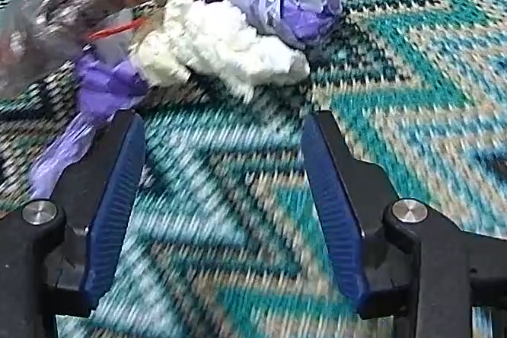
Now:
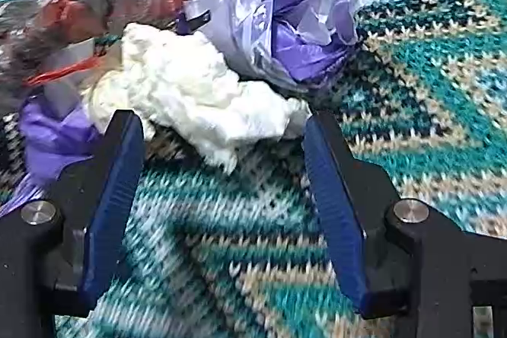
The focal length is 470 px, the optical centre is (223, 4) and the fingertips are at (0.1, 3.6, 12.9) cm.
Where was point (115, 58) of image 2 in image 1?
[157, 21]
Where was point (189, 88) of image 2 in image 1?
[222, 36]
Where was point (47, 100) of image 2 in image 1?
[98, 54]
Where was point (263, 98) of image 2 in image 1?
[275, 45]
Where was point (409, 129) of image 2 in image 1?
[380, 76]
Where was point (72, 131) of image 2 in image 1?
[122, 75]
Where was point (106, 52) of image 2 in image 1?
[150, 17]
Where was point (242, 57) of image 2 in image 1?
[258, 19]
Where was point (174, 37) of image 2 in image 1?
[207, 4]
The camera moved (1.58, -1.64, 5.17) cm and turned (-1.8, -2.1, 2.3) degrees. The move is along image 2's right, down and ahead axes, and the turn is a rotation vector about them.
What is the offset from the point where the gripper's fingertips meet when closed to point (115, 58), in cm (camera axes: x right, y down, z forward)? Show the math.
Match in image 1: (157, 21)
Lens distortion: small
Without the rotation = (157, 21) rotated by (1.8, 2.1, -2.3) degrees = (175, 8)
Disparity in x = 175 - 115 = 60 px
Pixels from centre = 175 - 223 = -48 px
Depth = (focal length * move right - pixels from centre * move ahead) / disparity = (470 * 1.58 - (-48) * 5.17) / 60 = (742.6 - (-248.16)) / 60 = 990.76 / 60 = 16.5 cm
Right of the camera ~ -3.9 cm
Down from the camera ~ 2.0 cm
Offset = (right, down, depth) - fingertips = (-3.9, 2.0, 16.5) - (0.1, 3.6, 12.9) = (-4.0, -1.6, 3.6) cm
Between the fingers? no
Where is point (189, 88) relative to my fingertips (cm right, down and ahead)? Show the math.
Match in image 1: (222, 36)
Lens distortion: small
Without the rotation = (222, 36) rotated by (1.8, 2.1, -2.3) degrees = (240, 21)
Disparity in y = 21 - 88 = -67 px
Pixels from centre = 21 - 4 = 17 px
Depth = (focal length * move down - pixels from centre * move ahead) / disparity = (470 * (-1.64) - 17 * 5.17) / (-67) = (-770.8 - 87.89) / (-67) = -858.69 / (-67) = 12.8 cm
Right of the camera = (x - centre x) * depth / focal length = (189 - 223) * 12.8 / 470 = -0.9 cm
Down from the camera = (y - centre y) * depth / focal length = (88 - 4) * 12.8 / 470 = 2.3 cm
Offset = (right, down, depth) - fingertips = (-0.9, 2.3, 12.8) - (0.1, 3.6, 12.9) = (-1.0, -1.3, -0.1) cm
Between the fingers? maybe
